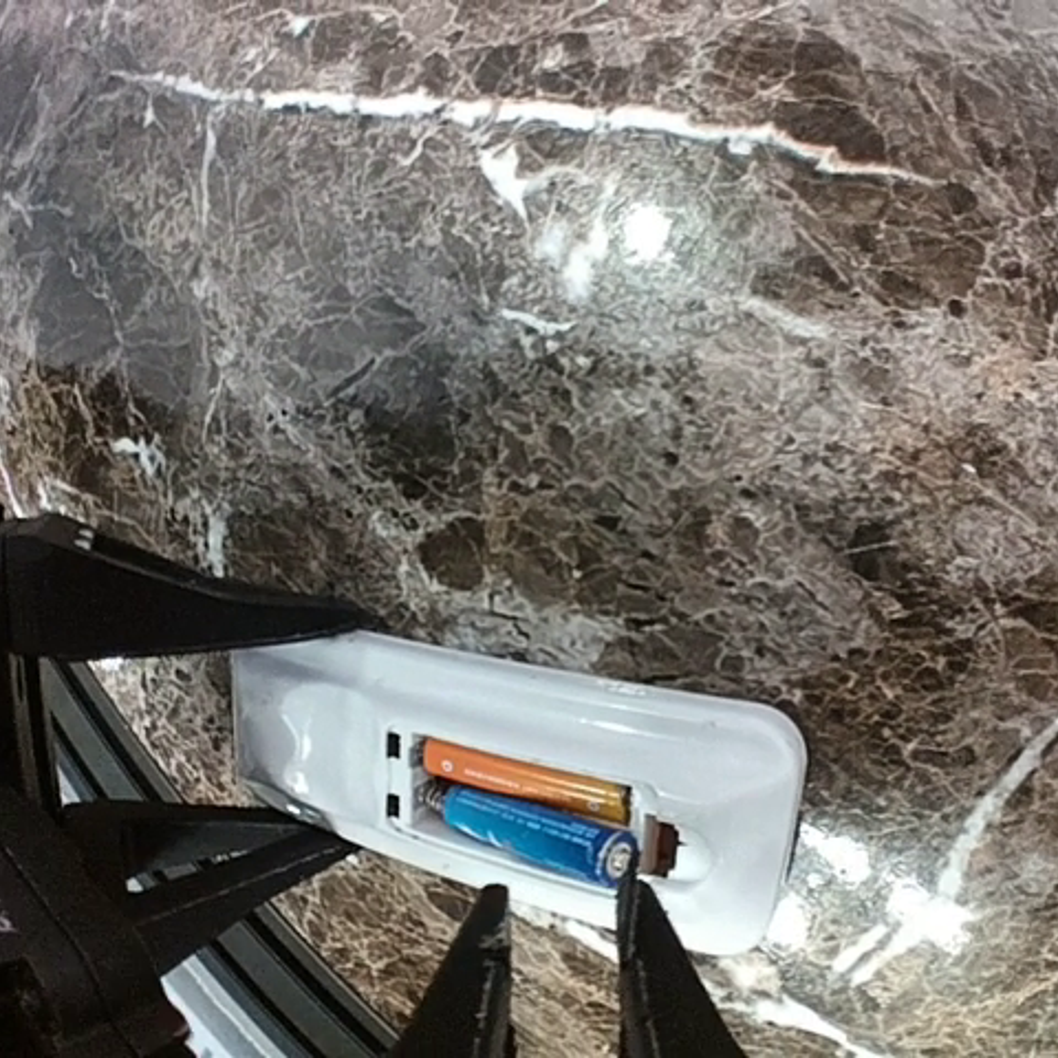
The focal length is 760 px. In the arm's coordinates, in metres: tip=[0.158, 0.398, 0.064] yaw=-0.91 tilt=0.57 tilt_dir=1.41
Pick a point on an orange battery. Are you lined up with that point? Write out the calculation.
Orange battery: at (598, 799)
Going straight down, the gripper lands at: (642, 821)
Gap right in the image ≈ -0.009 m
Gap up in the image ≈ 0.003 m
Image right, in the arm's axes = (cos(yaw), sin(yaw)) = (cos(-0.91), sin(-0.91)) = (0.614, -0.790)
Image up, in the arm's axes = (-sin(yaw), cos(yaw)) = (0.790, 0.614)
Move = gap right × image right + gap up × image up = -0.009 × (0.614, -0.790) + 0.003 × (0.790, 0.614) = (-0.003, 0.009) m
Target = tip + move = (0.158, 0.398) + (-0.003, 0.009) = (0.155, 0.407) m
Distance to move = √((-0.003)² + 0.009²) = 0.009 m
Lined up (within 0.02 m)? 0.009 < 0.02, so yes
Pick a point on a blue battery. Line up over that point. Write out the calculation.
Blue battery: at (574, 847)
Going straight down, the gripper lands at: (642, 821)
Gap right in the image ≈ -0.012 m
Gap up in the image ≈ -0.006 m
Image right, in the arm's axes = (cos(yaw), sin(yaw)) = (cos(-0.91), sin(-0.91)) = (0.614, -0.790)
Image up, in the arm's axes = (-sin(yaw), cos(yaw)) = (0.790, 0.614)
Move = gap right × image right + gap up × image up = -0.012 × (0.614, -0.790) + (-0.006) × (0.790, 0.614) = (-0.012, 0.006) m
Target = tip + move = (0.158, 0.398) + (-0.012, 0.006) = (0.146, 0.404) m
Distance to move = √((-0.012)² + 0.006²) = 0.013 m
Lined up before the move (within 0.02 m)? 0.013 < 0.02, so yes
